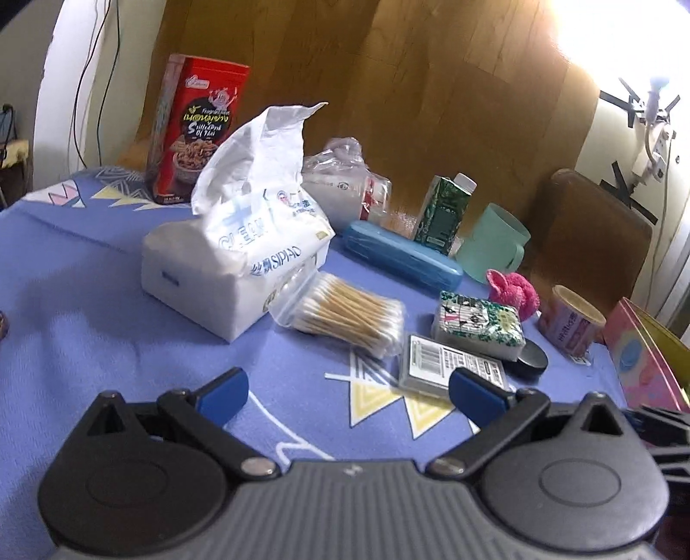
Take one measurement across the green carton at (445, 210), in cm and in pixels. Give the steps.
Real size ≈ 5.1 cm
Endpoints: (423, 202), (463, 218)
Apparent size = √((463 - 423)² + (218 - 202)²) = 43 px
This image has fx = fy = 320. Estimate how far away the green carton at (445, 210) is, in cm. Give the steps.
Distance from the camera = focal length · real size / apparent size = 320 · 5.1 / 43 = 38.0 cm
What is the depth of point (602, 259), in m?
0.491
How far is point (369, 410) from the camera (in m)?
0.176
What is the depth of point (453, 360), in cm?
22.4
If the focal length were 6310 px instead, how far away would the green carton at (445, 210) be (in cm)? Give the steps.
Distance from the camera = focal length · real size / apparent size = 6310 · 5.1 / 43 = 748.4 cm
